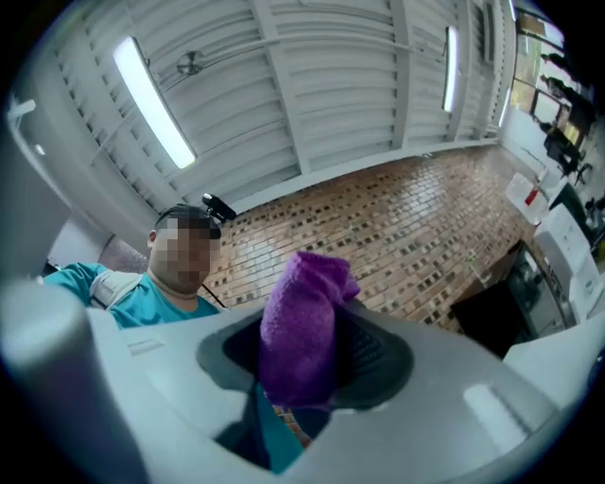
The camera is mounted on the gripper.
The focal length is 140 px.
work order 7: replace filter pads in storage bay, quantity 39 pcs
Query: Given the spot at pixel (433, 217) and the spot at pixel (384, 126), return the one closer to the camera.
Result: spot at pixel (433, 217)
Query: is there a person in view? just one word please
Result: yes
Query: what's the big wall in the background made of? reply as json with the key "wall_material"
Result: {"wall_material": "brick"}
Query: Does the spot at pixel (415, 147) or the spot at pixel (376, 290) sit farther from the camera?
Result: spot at pixel (415, 147)
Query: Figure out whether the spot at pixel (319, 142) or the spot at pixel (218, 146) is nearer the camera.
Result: spot at pixel (218, 146)
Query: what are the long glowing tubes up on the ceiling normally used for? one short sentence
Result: they're used to light up the room.
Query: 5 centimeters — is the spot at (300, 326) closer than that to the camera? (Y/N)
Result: N
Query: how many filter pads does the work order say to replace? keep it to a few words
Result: 39 pcs
